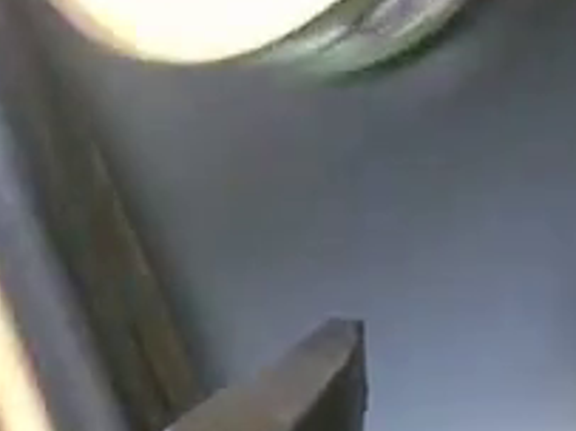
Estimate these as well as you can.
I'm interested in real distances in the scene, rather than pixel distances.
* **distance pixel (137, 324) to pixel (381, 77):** 0.072 m
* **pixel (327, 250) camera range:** 0.174 m
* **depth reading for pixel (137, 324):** 0.194 m
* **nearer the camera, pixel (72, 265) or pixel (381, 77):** pixel (381, 77)
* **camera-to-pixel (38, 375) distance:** 0.194 m
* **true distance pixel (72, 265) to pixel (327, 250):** 0.055 m
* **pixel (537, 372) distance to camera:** 0.148 m
